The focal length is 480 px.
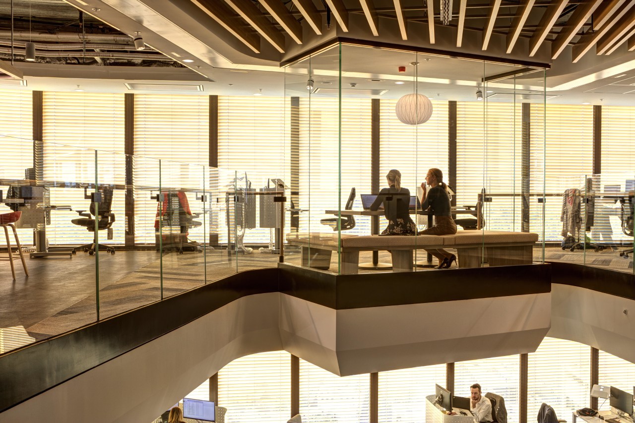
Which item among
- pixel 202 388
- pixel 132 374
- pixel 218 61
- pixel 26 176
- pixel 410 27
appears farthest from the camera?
pixel 202 388

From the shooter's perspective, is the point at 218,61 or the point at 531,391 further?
the point at 531,391

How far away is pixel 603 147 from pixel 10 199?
1055cm

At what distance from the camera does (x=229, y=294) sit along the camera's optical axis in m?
5.39

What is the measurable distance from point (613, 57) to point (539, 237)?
2480mm

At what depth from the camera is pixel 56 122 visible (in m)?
8.61

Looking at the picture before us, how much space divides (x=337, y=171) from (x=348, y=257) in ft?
2.93

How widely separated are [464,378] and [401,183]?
5.50m

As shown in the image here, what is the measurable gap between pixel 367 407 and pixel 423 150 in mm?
5508

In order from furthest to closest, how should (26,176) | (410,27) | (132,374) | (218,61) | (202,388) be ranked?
1. (202,388)
2. (218,61)
3. (410,27)
4. (132,374)
5. (26,176)

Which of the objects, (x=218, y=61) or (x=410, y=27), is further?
(x=218, y=61)

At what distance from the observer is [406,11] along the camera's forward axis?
5199 millimetres

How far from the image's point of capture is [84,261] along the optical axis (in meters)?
3.32

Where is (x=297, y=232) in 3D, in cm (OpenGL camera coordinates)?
(-23, -24, -554)

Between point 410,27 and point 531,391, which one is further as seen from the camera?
point 531,391

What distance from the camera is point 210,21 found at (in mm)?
4883

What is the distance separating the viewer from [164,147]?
8.88 m

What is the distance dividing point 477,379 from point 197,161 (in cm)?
665

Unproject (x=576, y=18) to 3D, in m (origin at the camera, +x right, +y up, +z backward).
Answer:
(2.52, 1.88, -4.67)

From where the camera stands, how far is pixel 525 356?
9.16 meters

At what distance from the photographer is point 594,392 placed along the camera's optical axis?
8.18 metres

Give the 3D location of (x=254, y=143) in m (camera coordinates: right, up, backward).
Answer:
(-1.20, 1.30, -9.15)

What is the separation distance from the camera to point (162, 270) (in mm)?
4180
